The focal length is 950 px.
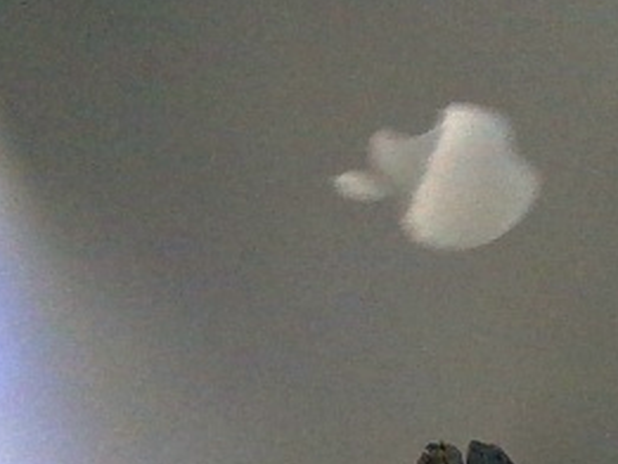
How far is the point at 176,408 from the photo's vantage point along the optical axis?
164 mm

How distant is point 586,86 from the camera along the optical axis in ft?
0.69

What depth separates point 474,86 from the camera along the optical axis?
205mm

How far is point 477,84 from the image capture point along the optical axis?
0.21 m

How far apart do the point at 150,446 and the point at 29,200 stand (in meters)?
0.05

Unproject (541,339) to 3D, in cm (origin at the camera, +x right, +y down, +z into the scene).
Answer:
(4.4, 2.1, 17.8)

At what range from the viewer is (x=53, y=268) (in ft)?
0.58

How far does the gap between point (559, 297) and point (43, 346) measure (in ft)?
0.32

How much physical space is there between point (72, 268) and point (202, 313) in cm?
2.6

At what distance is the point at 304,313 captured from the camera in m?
0.17

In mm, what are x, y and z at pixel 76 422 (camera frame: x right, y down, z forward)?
(-39, 33, 162)

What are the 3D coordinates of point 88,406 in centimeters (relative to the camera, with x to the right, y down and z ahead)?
(-3.8, 3.0, 16.4)

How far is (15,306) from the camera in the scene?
0.17m

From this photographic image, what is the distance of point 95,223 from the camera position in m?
0.18

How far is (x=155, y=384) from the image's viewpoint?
0.17 m
